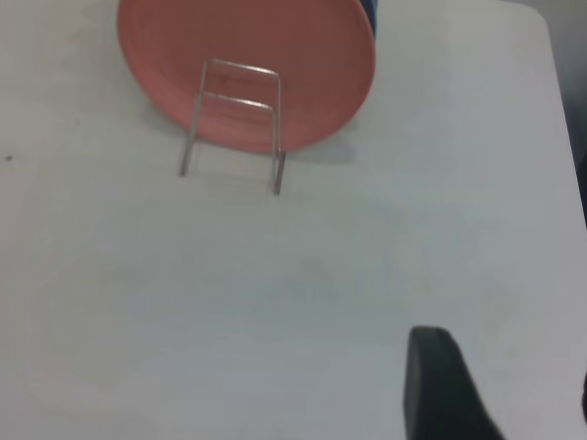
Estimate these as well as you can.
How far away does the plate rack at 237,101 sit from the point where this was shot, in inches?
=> 21 inches
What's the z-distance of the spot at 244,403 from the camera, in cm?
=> 43 centimetres
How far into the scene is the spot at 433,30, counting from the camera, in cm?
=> 67 centimetres
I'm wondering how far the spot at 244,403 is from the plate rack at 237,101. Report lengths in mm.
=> 257 millimetres
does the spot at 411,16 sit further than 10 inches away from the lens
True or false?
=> true
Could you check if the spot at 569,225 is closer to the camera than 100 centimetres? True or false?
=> true
